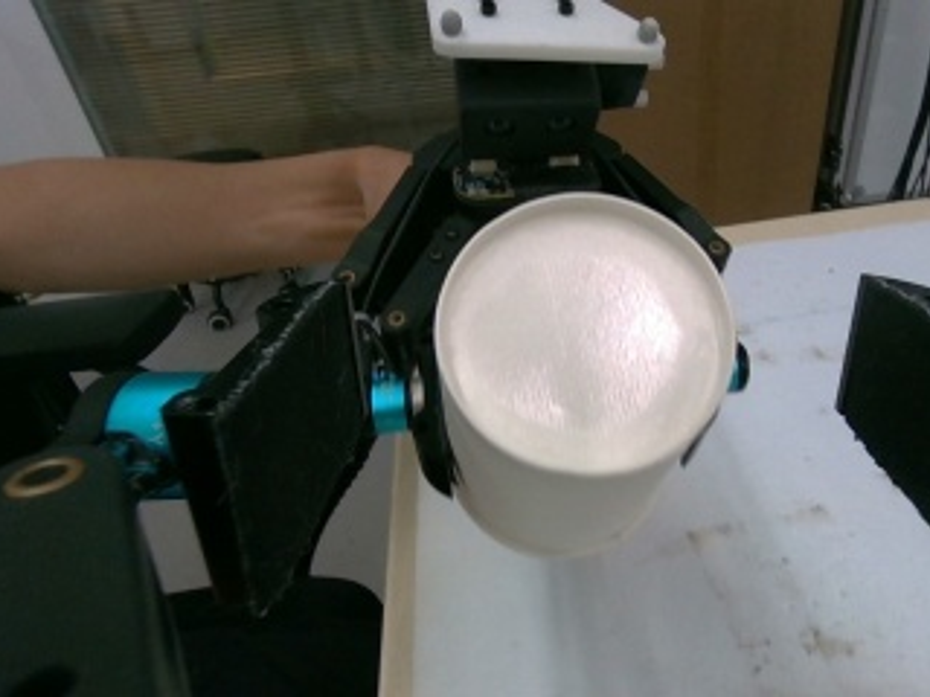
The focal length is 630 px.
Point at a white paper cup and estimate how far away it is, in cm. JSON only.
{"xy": [585, 332], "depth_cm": 11.3}
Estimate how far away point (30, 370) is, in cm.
42.7
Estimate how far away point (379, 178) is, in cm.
27.7
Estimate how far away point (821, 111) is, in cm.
192.4
